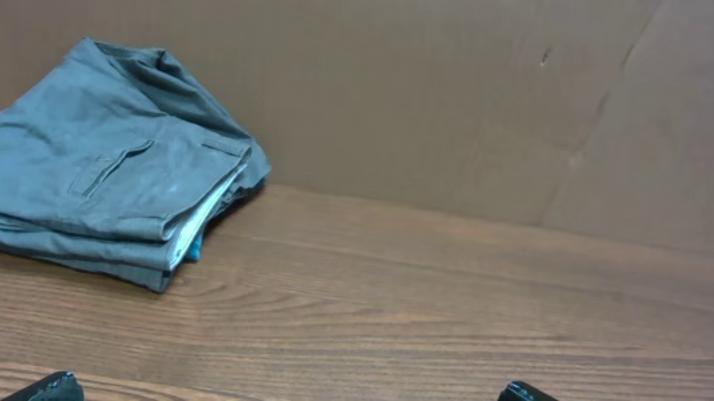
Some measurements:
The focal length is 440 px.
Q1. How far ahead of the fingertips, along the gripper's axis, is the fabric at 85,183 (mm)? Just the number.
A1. 311

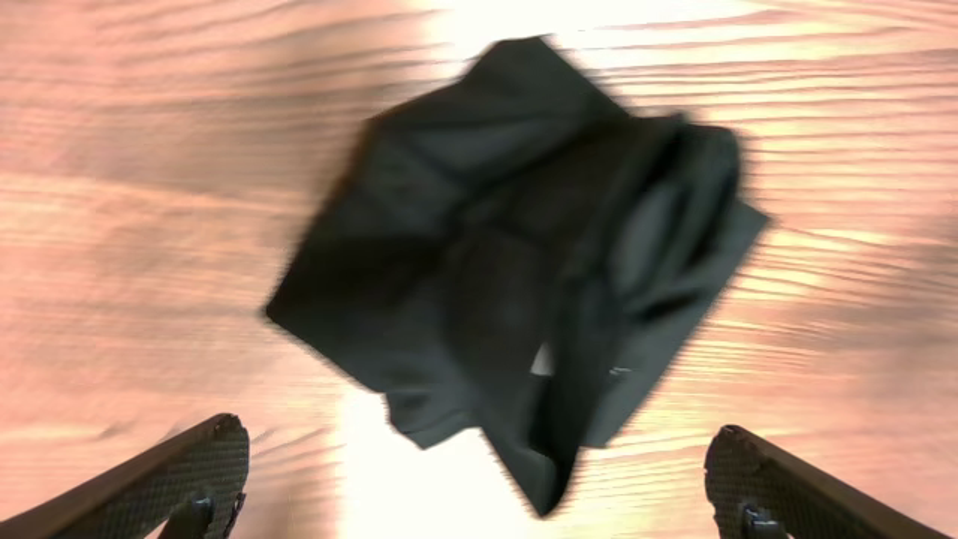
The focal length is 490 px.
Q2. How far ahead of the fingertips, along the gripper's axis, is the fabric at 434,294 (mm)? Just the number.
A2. 171

